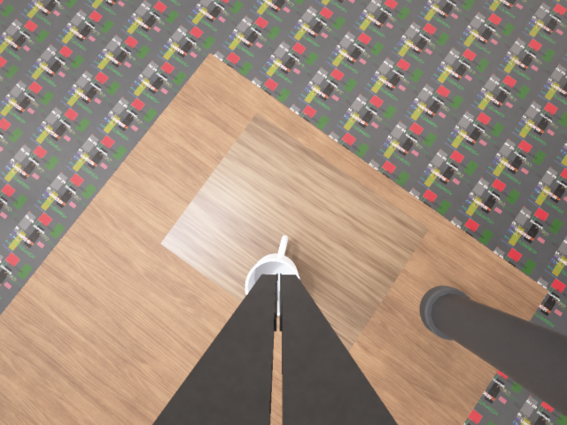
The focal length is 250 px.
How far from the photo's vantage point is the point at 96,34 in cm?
149.8

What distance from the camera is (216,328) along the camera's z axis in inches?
17.79

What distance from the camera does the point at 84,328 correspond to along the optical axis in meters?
0.45

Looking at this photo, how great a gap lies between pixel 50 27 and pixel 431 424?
8.155 ft

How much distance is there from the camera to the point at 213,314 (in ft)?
1.49

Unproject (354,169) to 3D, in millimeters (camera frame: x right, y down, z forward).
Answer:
(136, -82, 474)

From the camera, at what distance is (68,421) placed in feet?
1.45

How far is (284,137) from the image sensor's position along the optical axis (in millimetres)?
480

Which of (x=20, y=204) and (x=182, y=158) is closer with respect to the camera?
(x=182, y=158)

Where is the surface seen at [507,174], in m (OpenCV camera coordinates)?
(1.274, -0.214, 1.411)

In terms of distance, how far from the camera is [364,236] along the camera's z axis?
463mm

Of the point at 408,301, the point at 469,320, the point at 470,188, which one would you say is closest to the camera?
the point at 469,320

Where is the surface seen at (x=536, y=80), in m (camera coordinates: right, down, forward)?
(1.485, -0.778, 1.455)

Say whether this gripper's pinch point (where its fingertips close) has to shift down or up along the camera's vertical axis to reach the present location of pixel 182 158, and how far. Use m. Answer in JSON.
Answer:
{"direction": "up", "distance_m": 0.141}

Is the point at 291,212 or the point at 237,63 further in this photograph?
the point at 237,63

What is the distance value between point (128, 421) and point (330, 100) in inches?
60.82

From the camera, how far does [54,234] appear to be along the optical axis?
140.2 centimetres

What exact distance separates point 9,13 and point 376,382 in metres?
2.62

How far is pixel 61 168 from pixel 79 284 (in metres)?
1.38

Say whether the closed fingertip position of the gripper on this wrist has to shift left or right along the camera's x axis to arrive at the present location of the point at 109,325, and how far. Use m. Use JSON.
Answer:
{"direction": "left", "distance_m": 0.316}

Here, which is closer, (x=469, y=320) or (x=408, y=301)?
(x=469, y=320)

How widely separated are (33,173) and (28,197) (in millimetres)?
140

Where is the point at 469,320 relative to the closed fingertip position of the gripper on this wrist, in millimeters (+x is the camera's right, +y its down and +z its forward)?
(263, 113, 210)

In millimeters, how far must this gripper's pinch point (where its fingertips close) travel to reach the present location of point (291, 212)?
333

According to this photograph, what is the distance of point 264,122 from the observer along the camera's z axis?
0.48 m

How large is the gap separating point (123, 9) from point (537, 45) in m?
2.50

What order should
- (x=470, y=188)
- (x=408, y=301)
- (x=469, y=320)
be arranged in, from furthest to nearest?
(x=470, y=188) → (x=408, y=301) → (x=469, y=320)
